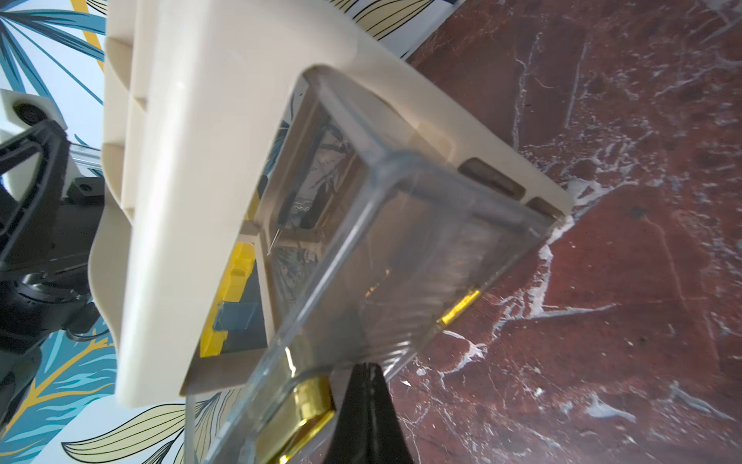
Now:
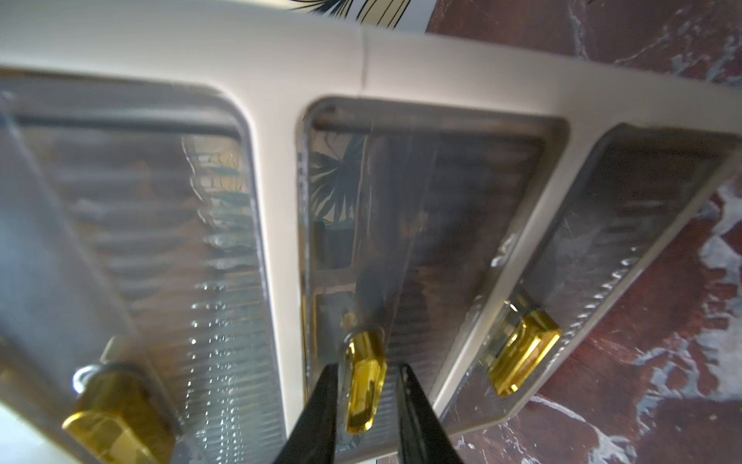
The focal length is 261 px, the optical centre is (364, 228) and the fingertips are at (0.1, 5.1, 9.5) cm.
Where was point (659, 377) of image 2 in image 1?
[507, 311]
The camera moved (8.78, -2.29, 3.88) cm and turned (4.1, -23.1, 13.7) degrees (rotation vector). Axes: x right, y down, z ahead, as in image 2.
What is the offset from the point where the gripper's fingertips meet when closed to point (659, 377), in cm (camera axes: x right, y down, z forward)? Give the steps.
Match in image 1: (507, 311)
Lens distortion: small
With the camera's turn undone = (507, 311) rotated by (-4.1, 23.1, -13.7) degrees = (734, 304)
Disparity in x = 734 - 659 = 75 px
Pixels from centre = 734 - 364 = 370 px
Depth = (focal length · move right - pixels from centre · move ahead) / disparity = (261 · 8.78 - 370 · 3.88) / 75 = (2291.58 - 1435.6) / 75 = 855.98 / 75 = 11.4 cm
Right of the camera ≈ 13.0 cm
Down from the camera ≈ 6.2 cm
From the fingertips = (right, down, depth) - fingertips = (13.0, 6.2, 11.4) - (0.1, 5.1, 9.5) = (12.9, 1.1, 1.9) cm
Between the fingers? no
